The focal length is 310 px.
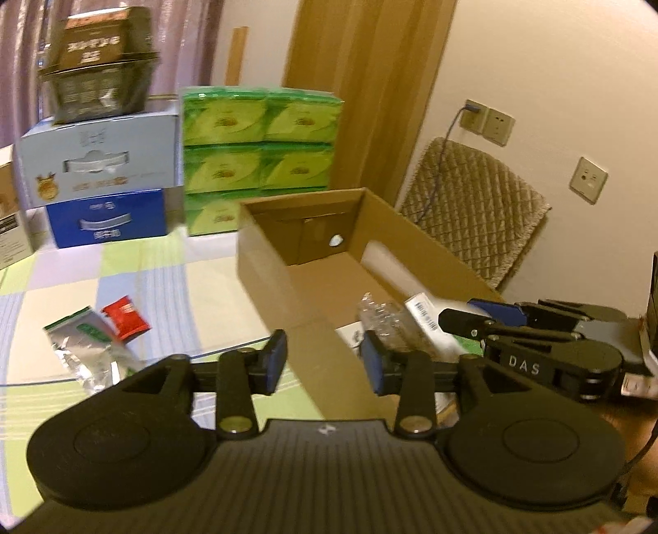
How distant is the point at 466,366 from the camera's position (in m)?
0.09

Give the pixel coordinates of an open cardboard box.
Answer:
(288,263)

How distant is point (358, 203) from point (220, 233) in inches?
9.88

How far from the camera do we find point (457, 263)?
1.213 feet

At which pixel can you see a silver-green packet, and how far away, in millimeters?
[82,341], 250 millimeters

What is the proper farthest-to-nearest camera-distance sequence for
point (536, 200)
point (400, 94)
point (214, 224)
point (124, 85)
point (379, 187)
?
point (379, 187), point (400, 94), point (536, 200), point (214, 224), point (124, 85)

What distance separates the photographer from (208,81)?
114.7cm

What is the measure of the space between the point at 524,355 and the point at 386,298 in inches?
13.77

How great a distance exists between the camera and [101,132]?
1.088 ft

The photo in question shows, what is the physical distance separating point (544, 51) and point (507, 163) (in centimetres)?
35.3

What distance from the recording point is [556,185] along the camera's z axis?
1.957ft

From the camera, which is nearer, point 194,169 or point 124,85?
point 124,85

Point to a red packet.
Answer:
(126,323)

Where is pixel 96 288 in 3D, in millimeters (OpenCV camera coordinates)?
(-342, 38, 362)

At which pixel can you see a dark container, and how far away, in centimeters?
(103,62), 26.8 centimeters

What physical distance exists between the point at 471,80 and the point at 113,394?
1000mm

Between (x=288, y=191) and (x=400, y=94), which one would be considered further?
(x=400, y=94)

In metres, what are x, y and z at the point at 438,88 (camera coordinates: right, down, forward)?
(0.357, -0.556, 0.822)

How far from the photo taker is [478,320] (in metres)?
0.20

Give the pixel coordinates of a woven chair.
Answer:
[473,214]

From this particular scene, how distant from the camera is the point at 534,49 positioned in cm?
52.0

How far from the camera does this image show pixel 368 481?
0.146 feet
